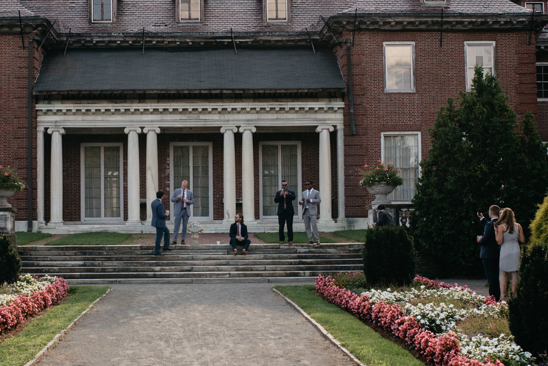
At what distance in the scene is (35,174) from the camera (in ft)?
76.5

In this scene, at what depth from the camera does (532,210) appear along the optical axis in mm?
17897

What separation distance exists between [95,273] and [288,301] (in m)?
5.94

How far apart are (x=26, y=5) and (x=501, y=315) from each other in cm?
2374

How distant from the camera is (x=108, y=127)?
23.6 meters

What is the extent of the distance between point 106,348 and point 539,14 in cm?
2182

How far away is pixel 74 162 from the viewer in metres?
25.0

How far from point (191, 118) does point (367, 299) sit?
13743mm

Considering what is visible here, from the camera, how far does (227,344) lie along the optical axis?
912 centimetres

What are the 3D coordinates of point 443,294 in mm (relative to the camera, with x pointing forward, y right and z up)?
(11883, 2946, -1961)

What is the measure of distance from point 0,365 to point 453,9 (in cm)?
2232

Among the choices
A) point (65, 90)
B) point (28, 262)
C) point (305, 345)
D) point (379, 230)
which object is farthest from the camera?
point (65, 90)

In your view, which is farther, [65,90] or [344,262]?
[65,90]

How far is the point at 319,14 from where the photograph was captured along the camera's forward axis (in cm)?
2776

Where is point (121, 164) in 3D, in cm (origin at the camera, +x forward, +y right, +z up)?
(2526, -599, 72)

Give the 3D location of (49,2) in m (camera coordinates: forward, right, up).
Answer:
(27.09, -9.55, 7.69)

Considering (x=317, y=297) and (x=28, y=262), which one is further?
(x=28, y=262)

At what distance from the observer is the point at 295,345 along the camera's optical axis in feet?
30.1

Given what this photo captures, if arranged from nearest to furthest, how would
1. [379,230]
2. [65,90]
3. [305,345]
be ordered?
1. [305,345]
2. [379,230]
3. [65,90]

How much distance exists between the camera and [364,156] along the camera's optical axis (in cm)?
2458

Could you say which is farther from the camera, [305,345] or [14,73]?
[14,73]

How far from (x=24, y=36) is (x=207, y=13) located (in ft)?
25.6

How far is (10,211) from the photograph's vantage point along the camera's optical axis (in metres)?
17.5
